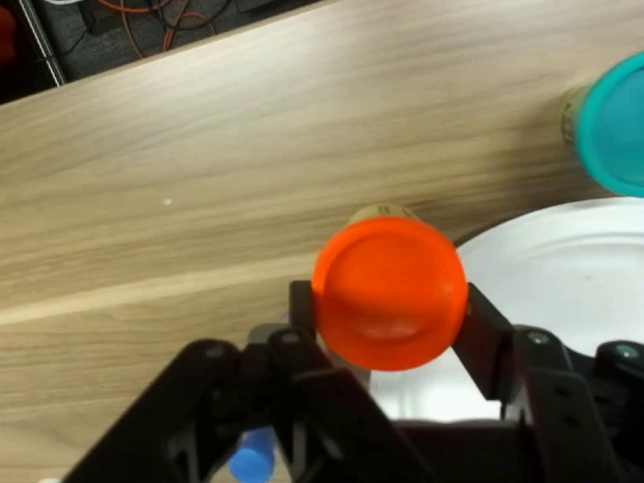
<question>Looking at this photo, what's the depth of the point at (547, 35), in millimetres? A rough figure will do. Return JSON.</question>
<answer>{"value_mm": 220}</answer>
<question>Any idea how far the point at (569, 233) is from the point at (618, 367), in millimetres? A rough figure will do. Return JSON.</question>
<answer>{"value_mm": 120}</answer>
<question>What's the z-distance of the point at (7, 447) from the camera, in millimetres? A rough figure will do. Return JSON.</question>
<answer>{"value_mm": 349}</answer>
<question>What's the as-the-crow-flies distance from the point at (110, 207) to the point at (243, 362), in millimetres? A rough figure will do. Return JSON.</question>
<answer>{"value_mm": 196}</answer>
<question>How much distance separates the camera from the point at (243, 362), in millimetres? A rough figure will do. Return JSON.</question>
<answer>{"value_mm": 120}</answer>
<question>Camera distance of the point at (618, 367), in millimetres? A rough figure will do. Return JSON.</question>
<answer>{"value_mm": 116}</answer>
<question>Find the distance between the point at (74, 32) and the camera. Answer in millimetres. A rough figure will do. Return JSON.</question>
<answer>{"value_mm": 1351}</answer>
